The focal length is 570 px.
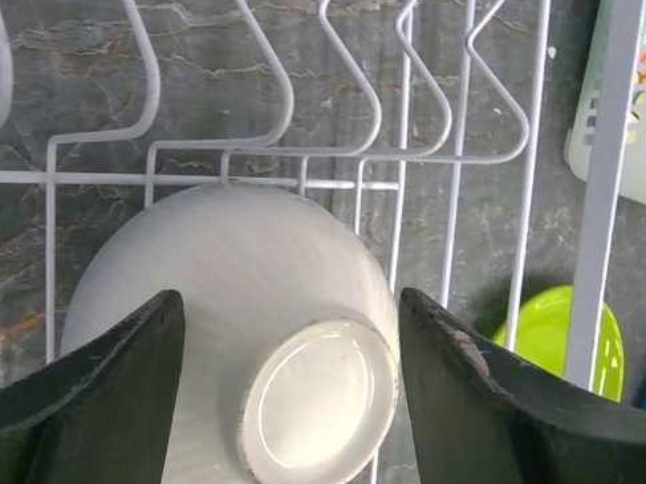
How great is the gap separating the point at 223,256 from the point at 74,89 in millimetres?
93

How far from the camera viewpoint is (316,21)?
0.803ft

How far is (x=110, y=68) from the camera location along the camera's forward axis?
0.202 metres

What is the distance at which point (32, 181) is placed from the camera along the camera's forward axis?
0.630ft

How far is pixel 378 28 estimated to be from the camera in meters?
0.262

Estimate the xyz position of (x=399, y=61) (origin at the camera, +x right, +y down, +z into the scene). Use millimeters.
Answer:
(36, -86, 273)

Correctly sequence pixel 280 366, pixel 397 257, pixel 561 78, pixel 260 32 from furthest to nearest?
pixel 561 78
pixel 397 257
pixel 260 32
pixel 280 366

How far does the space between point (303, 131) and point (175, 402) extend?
0.148 m

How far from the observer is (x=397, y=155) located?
260 mm

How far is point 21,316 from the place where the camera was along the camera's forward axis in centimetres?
19.9

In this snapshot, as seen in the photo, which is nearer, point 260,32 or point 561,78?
point 260,32

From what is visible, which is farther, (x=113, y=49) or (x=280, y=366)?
(x=113, y=49)

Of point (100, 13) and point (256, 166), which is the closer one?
point (100, 13)

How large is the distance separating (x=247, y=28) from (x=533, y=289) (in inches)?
9.17

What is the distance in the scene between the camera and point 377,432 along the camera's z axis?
0.165 m

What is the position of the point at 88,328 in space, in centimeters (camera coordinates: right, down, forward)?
(-6.6, 2.4, 15.8)

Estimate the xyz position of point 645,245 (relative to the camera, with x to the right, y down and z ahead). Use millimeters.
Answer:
(229, 3, 416)

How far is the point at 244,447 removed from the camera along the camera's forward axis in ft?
0.455

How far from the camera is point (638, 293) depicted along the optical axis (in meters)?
0.422

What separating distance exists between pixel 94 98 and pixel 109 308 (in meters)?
0.086

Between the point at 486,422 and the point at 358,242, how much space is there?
0.105m

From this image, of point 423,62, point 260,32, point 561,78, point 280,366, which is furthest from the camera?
point 561,78
